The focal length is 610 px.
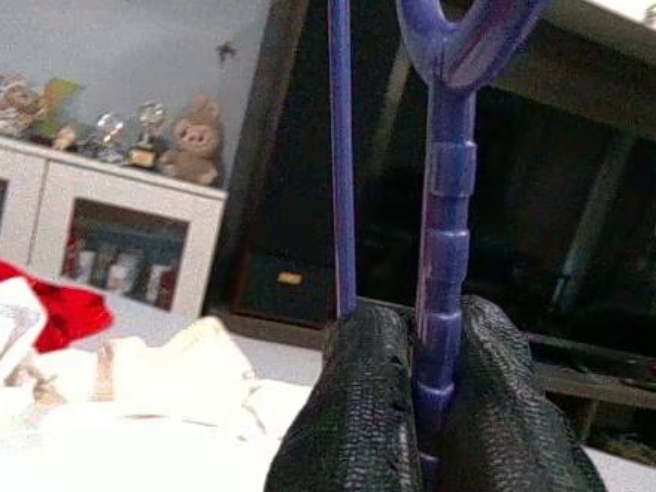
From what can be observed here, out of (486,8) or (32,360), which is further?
(32,360)

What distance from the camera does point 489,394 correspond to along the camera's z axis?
7.1 cm

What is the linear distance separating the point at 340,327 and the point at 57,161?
1.370 m

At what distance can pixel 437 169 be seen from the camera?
7.4cm

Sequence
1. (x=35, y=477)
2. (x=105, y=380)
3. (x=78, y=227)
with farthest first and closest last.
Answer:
(x=78, y=227), (x=105, y=380), (x=35, y=477)

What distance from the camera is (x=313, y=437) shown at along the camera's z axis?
0.065 metres

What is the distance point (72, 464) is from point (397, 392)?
345 mm

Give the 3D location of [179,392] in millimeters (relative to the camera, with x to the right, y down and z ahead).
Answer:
(-119, 118, 489)

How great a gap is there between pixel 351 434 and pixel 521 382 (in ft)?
0.077

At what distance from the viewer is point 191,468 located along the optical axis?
0.395 metres

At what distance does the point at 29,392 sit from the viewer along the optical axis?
0.363 m

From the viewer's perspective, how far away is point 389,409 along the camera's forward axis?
67 mm

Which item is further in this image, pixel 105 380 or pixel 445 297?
pixel 105 380

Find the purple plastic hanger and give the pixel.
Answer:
(440, 182)

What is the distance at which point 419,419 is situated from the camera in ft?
0.260

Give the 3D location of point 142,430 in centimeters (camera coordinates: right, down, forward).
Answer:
(-12.7, 12.7, 41.7)

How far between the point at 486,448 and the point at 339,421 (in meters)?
0.016

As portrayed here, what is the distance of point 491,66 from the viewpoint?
66mm
